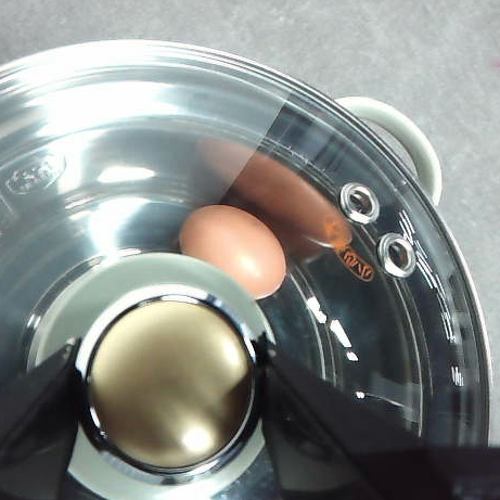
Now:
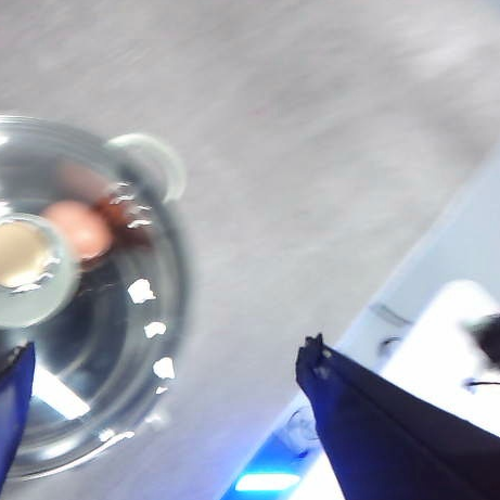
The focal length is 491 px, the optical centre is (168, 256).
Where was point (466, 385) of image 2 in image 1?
out of view
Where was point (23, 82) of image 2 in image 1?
[159, 2]
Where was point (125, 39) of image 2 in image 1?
out of view
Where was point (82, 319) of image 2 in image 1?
hidden
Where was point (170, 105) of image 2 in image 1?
[374, 43]
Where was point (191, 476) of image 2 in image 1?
out of view
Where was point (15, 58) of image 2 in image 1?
out of view
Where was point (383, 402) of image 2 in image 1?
on the gripper
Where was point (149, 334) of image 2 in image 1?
hidden
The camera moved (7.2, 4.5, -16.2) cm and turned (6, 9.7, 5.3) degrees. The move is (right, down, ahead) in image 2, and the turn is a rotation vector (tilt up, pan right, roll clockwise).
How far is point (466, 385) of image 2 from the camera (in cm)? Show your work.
In image 1: out of view, so can't triangulate
Depth by eye ≈ 54.6 cm
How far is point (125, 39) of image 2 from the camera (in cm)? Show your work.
In image 1: out of view, so can't triangulate
Depth by eye ≈ 57.8 cm
